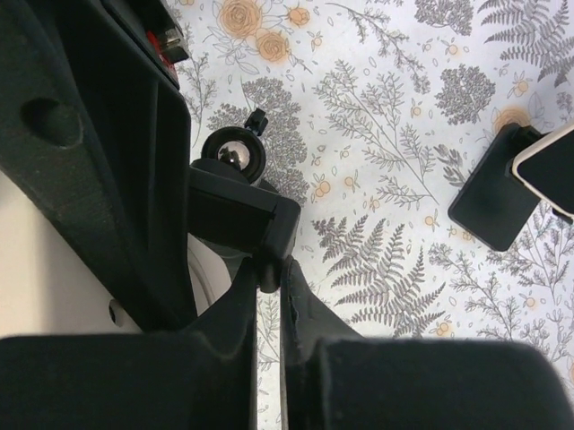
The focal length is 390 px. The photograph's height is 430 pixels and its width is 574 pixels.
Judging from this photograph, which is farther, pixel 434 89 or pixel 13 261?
pixel 434 89

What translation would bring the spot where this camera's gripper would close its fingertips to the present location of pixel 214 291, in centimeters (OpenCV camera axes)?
(-2.4, 1.2, 1.2)

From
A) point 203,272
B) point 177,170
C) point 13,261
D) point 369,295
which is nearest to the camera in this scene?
point 13,261

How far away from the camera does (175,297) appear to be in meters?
0.106

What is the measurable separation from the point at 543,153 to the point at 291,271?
272mm

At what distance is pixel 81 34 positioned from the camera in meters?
0.076

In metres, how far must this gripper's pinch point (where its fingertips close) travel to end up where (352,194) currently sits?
0.240

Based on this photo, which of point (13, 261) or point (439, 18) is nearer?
point (13, 261)

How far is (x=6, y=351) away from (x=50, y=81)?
4.3 cm

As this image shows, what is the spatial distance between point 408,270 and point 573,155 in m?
0.163

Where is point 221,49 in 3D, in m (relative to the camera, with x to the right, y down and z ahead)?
(-0.061, -0.155, 0.362)

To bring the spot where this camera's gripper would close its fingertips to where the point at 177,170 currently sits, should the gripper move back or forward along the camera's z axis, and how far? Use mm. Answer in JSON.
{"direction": "back", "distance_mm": 28}

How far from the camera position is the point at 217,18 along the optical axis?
0.362m

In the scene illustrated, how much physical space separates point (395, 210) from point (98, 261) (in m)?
0.332

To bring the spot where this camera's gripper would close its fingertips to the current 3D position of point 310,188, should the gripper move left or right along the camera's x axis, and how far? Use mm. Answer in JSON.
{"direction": "right", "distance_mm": 28}

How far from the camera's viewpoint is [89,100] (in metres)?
0.089

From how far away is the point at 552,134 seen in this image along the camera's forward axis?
11.64 inches

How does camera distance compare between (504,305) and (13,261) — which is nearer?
(13,261)

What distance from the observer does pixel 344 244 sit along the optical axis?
0.374m

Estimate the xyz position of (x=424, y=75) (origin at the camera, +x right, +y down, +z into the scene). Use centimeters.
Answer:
(13.4, -13.6, 38.4)

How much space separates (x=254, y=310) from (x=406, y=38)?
36.9 cm

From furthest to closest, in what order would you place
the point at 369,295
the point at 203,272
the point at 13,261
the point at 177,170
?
the point at 369,295 → the point at 203,272 → the point at 177,170 → the point at 13,261

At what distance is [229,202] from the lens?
5.25 inches

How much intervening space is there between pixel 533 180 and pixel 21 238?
356 mm

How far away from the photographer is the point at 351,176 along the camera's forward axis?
375mm

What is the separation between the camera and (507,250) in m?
0.385

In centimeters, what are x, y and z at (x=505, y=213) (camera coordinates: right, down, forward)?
(21.3, -0.1, 38.5)
